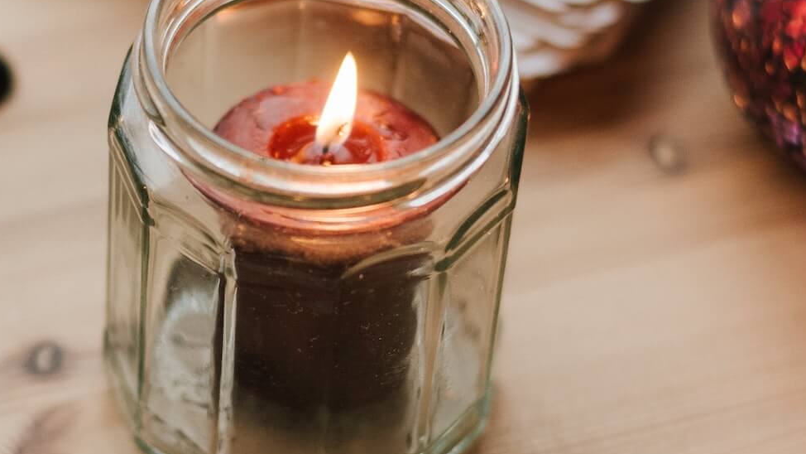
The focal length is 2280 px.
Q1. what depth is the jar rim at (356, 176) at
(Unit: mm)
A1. 376mm.

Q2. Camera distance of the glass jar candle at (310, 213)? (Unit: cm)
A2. 38.4cm.

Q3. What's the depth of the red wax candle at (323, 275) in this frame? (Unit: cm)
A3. 39.0cm.

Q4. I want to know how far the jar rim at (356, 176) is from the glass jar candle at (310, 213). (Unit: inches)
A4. 0.5in.

